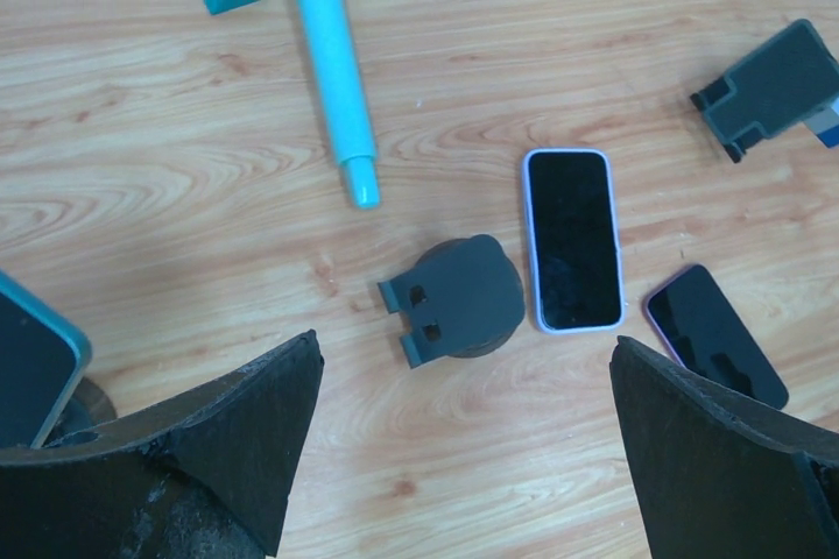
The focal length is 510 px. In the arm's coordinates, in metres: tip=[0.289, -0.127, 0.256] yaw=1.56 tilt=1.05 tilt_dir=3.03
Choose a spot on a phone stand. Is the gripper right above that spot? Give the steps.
Phone stand: at (456, 294)
Going straight down, the gripper lands at: (416, 353)
Error right in the picture ≈ 0.026 m
Error up in the picture ≈ 0.041 m
Picture right, in the arm's axes = (cos(yaw), sin(yaw)) = (cos(1.56), sin(1.56)) = (0.011, 1.000)
Picture up, in the arm's axes = (-sin(yaw), cos(yaw)) = (-1.000, 0.011)
Move = error right × picture right + error up × picture up = 0.026 × (0.011, 1.000) + 0.041 × (-1.000, 0.011) = (-0.041, 0.026) m
Target = tip + move = (0.289, -0.127) + (-0.041, 0.026) = (0.248, -0.101) m
Distance to move = √((-0.041)² + 0.026²) = 0.049 m
Lined up (within 0.02 m)? 0.049 ≥ 0.02, so no
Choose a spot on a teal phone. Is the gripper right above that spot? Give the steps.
Teal phone: at (27, 346)
Going straight down, the gripper lands at: (416, 353)
Error right in the picture ≈ -0.174 m
Error up in the picture ≈ -0.001 m
Picture right, in the arm's axes = (cos(yaw), sin(yaw)) = (cos(1.56), sin(1.56)) = (0.011, 1.000)
Picture up, in the arm's axes = (-sin(yaw), cos(yaw)) = (-1.000, 0.011)
Move = error right × picture right + error up × picture up = -0.174 × (0.011, 1.000) + (-0.001) × (-1.000, 0.011) = (-0.001, -0.174) m
Target = tip + move = (0.289, -0.127) + (-0.001, -0.174) = (0.288, -0.301) m
Distance to move = √((-0.001)² + (-0.174)²) = 0.174 m
Lined up (within 0.02 m)? 0.174 ≥ 0.02, so no
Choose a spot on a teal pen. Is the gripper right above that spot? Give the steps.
Teal pen: at (357, 154)
Going straight down, the gripper lands at: (416, 353)
Error right in the picture ≈ -0.048 m
Error up in the picture ≈ 0.143 m
Picture right, in the arm's axes = (cos(yaw), sin(yaw)) = (cos(1.56), sin(1.56)) = (0.011, 1.000)
Picture up, in the arm's axes = (-sin(yaw), cos(yaw)) = (-1.000, 0.011)
Move = error right × picture right + error up × picture up = -0.048 × (0.011, 1.000) + 0.143 × (-1.000, 0.011) = (-0.144, -0.046) m
Target = tip + move = (0.289, -0.127) + (-0.144, -0.046) = (0.145, -0.173) m
Distance to move = √((-0.144)² + (-0.046)²) = 0.151 m
Lined up (within 0.02 m)? 0.151 ≥ 0.02, so no
